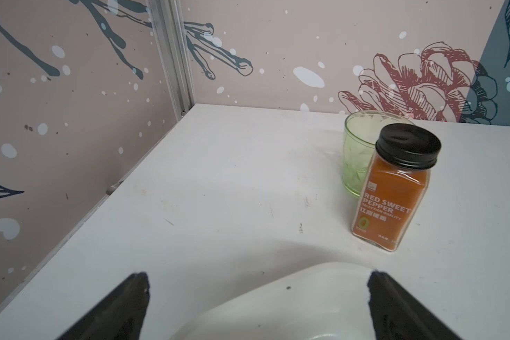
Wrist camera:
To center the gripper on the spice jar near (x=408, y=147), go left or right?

Right.

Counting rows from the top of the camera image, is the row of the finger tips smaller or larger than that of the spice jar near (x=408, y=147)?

Larger.

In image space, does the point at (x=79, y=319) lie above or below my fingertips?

Below.

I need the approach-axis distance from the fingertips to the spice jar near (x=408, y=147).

3.6 inches.

